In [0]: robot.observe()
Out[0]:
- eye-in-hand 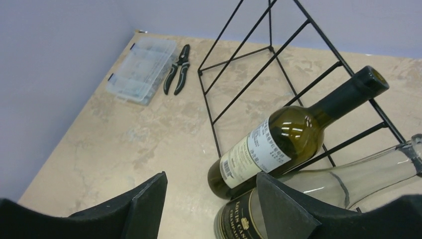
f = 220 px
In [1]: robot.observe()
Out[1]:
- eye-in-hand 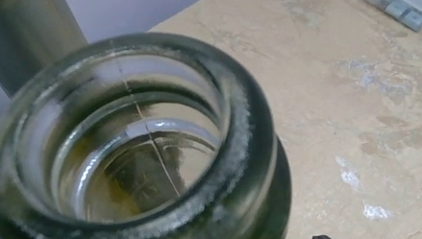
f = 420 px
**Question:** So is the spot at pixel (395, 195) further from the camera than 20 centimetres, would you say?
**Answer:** Yes.

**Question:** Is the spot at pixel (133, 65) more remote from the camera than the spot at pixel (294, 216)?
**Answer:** No.

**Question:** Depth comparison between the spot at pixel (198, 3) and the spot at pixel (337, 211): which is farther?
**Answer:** The spot at pixel (198, 3).

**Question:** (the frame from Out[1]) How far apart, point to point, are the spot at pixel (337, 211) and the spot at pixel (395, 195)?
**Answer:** 5.3 centimetres.

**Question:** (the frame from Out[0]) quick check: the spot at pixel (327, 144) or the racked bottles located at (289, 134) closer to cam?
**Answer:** The racked bottles located at (289, 134).

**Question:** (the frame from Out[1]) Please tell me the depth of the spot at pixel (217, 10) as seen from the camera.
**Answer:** 50.9 centimetres.

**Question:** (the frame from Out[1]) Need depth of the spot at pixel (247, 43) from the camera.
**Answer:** 47.0 centimetres.

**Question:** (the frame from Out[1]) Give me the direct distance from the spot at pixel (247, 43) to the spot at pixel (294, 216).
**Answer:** 21.1 centimetres.

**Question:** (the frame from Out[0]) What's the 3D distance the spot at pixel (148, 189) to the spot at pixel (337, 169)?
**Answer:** 19.3 centimetres.

